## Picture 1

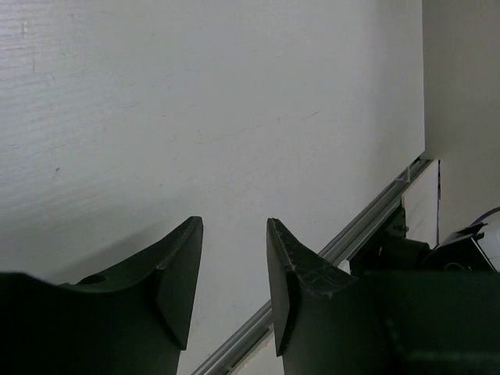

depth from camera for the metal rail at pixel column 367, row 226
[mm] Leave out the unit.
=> 446
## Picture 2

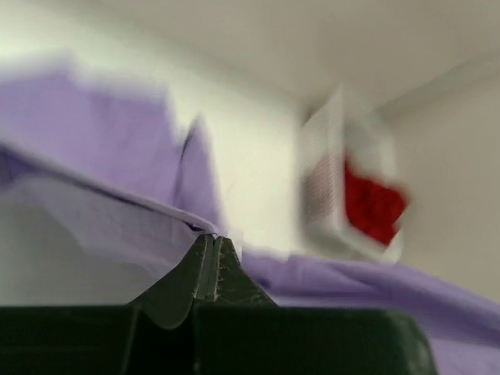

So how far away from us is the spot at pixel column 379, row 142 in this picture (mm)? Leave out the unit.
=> 977
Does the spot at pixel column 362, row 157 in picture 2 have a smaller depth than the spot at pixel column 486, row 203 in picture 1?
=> nope
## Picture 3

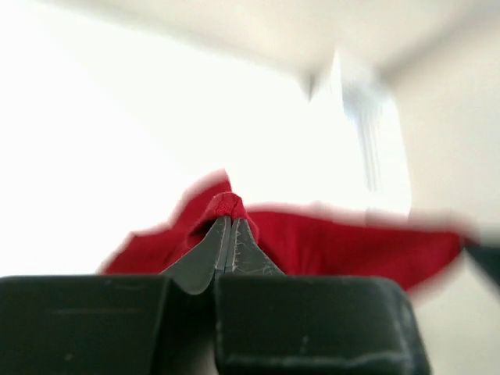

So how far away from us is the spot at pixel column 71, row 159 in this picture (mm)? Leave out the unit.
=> 375
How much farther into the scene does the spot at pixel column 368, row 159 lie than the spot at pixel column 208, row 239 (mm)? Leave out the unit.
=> 697
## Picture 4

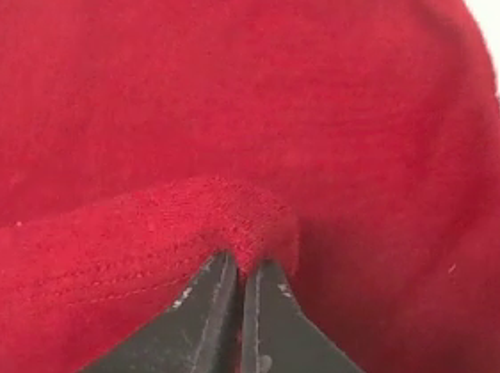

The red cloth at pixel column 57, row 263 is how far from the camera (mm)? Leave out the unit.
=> 212
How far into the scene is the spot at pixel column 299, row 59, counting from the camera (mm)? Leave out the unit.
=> 205
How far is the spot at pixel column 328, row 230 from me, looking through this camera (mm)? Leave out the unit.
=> 189
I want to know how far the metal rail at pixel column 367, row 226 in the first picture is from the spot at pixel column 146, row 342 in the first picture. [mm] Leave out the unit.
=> 428
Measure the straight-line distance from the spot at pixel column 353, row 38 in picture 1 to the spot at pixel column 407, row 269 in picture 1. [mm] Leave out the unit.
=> 304
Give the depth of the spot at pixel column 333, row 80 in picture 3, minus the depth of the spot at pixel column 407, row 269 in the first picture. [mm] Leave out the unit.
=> 281
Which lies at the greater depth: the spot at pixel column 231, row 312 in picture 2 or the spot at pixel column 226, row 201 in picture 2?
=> spot at pixel column 226, row 201 in picture 2
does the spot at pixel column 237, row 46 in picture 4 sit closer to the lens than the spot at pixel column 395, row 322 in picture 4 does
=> nope
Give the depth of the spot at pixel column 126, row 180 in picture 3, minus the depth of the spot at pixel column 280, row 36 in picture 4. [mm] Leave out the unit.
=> 205
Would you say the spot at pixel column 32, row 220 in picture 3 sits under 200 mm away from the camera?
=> nope
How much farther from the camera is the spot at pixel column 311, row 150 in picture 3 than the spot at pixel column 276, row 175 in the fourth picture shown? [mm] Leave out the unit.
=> 494
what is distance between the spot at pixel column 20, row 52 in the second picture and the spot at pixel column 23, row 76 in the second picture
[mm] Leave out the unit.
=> 39
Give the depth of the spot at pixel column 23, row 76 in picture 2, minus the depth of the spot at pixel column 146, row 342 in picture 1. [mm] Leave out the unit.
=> 351
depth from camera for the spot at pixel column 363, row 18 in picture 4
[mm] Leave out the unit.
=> 200
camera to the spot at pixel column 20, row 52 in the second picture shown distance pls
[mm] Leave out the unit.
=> 435
